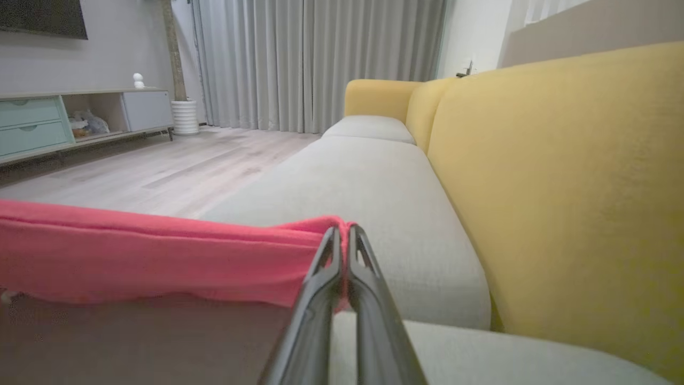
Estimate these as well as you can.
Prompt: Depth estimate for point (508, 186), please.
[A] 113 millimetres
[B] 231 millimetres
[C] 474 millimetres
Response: [C]

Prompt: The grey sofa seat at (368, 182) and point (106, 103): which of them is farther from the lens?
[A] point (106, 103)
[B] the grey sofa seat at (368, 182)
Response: [A]

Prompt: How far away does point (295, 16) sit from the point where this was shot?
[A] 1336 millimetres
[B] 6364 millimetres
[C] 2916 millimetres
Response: [C]

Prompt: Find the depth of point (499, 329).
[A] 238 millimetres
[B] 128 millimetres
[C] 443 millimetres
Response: [C]

